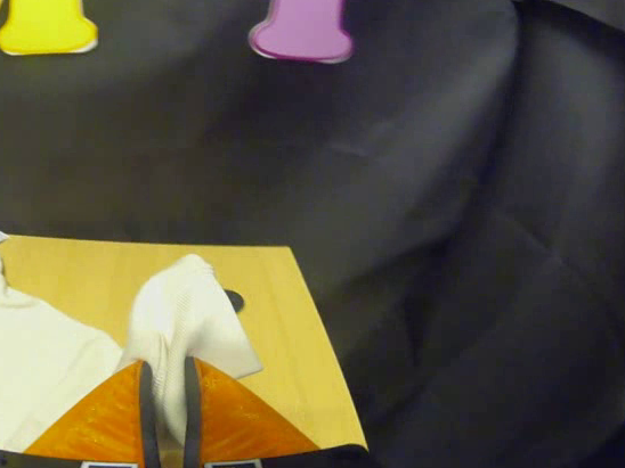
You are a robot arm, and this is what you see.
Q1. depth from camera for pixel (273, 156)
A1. 0.548 m

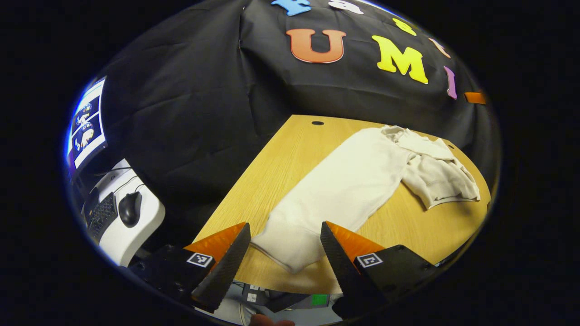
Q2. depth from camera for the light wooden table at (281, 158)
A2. 0.319 m

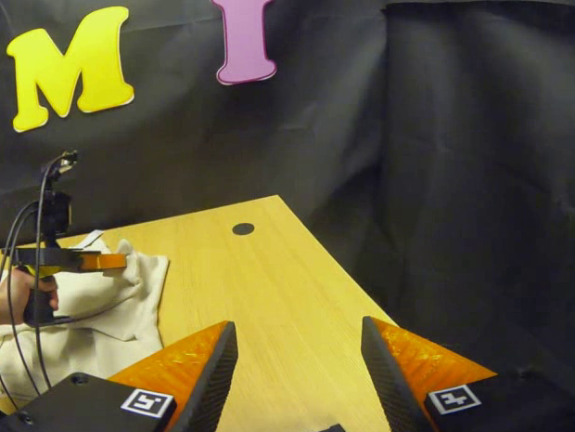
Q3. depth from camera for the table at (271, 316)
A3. 0.446 m

